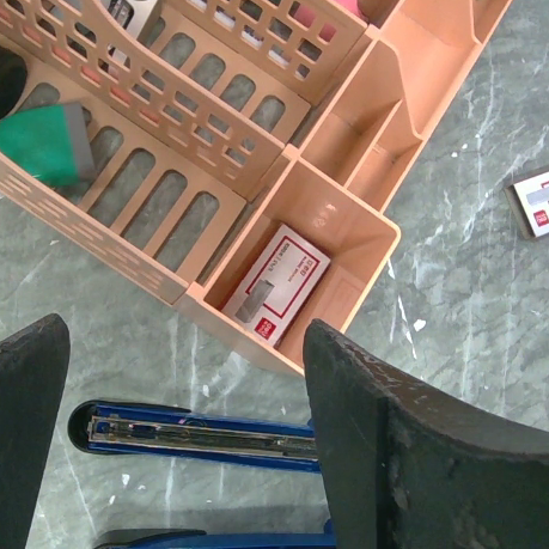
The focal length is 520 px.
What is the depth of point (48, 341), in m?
0.128
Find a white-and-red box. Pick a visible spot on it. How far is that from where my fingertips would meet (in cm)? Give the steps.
Where the fingertips would meet: pixel (184, 325), depth ~ 14.9 cm
White-and-red box: pixel (278, 280), depth ~ 30.6 cm
Ahead = object depth - fingertip depth = 30.6 - 14.9 = 15.7 cm
Right of the fingertips ~ 4.9 cm
Down from the fingertips ~ -0.8 cm
Total distance = sqrt(ahead**2 + right**2 + down**2) = sqrt(15.7**2 + 4.9**2 + (-0.8)**2) = 16.5 cm
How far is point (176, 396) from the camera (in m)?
0.304
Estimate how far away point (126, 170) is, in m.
0.319
